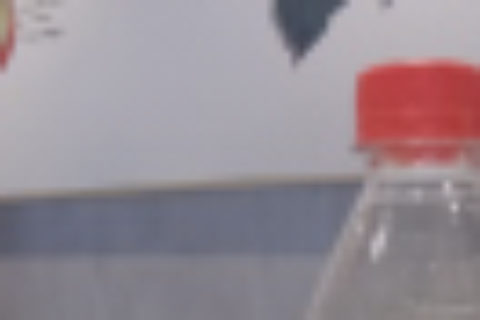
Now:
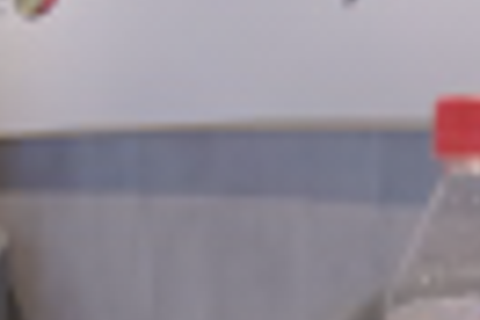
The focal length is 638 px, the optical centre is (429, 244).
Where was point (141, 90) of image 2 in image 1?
[94, 154]
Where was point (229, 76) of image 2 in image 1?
[181, 137]
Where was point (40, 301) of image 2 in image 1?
out of view
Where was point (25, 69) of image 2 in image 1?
out of view
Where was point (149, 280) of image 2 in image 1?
out of view
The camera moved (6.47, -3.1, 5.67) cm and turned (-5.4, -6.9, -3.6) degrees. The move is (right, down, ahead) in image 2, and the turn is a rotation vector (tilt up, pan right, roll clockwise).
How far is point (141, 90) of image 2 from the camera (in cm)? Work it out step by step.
Same point in image 1: (94, 154)
Lens distortion: too large to triangulate
Depth by eye ≈ 138.6 cm
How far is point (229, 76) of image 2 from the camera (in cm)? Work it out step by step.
Same point in image 1: (181, 137)
Lens distortion: too large to triangulate
Depth by eye ≈ 133.6 cm
